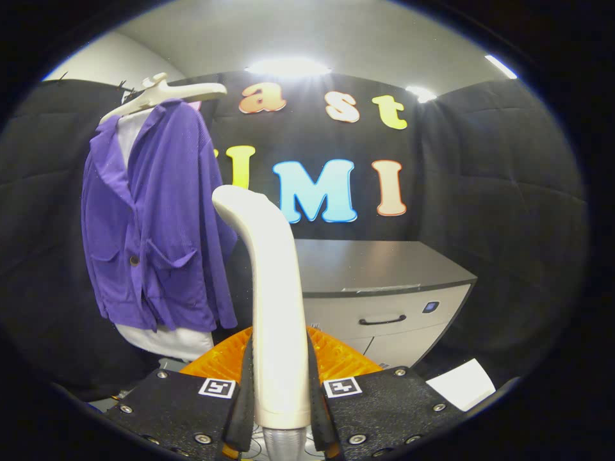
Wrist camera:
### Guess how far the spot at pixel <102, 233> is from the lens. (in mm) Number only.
298

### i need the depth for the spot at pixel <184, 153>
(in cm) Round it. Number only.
33

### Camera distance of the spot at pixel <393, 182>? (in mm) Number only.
940

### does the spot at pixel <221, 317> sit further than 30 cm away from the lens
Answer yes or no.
Yes.

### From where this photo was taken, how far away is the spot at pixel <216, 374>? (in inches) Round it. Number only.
3

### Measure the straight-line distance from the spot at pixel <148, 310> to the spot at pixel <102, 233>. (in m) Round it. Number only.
0.23

